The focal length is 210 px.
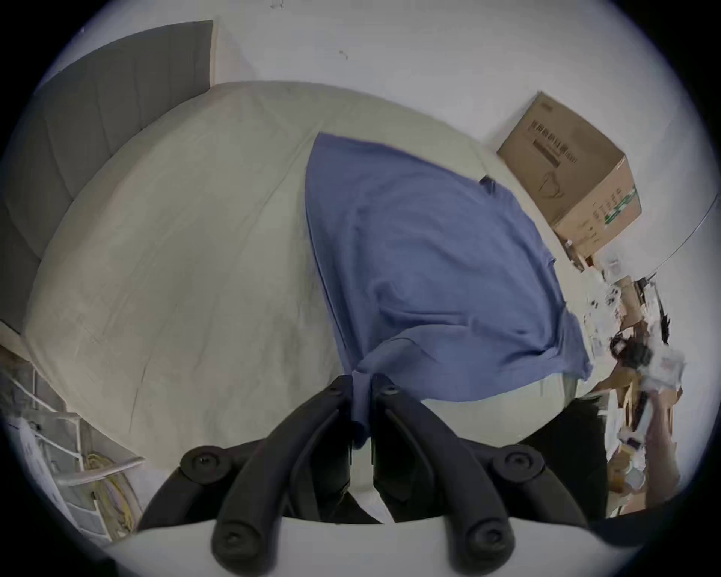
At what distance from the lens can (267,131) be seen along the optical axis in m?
0.330

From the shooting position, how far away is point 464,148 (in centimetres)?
63.0

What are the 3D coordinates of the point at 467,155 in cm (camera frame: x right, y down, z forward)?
(36.8, -46.3, 58.6)

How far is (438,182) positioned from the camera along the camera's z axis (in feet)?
1.253

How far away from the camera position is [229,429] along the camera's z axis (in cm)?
13.2

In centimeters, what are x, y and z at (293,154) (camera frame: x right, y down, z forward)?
(-11.4, -22.9, 30.6)

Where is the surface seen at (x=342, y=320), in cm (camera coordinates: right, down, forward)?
(-1.7, 3.0, 20.2)

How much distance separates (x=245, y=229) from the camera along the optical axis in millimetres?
219

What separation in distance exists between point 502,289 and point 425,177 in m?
0.261

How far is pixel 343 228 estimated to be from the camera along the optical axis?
0.821 feet

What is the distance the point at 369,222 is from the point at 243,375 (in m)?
0.226

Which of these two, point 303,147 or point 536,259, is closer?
point 303,147

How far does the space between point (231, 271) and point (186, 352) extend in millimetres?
94

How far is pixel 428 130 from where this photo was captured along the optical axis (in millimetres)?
594

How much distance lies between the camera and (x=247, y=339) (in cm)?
17.2

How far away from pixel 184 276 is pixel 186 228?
6.9 centimetres

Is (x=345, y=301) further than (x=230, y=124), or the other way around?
(x=230, y=124)

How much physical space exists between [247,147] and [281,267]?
0.273 m

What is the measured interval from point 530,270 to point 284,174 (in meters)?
0.490

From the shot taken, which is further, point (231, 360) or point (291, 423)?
point (231, 360)

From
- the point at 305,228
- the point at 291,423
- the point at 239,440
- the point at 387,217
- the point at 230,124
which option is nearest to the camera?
the point at 291,423

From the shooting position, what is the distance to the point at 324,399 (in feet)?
0.267

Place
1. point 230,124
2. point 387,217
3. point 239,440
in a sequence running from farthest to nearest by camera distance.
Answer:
1. point 230,124
2. point 387,217
3. point 239,440
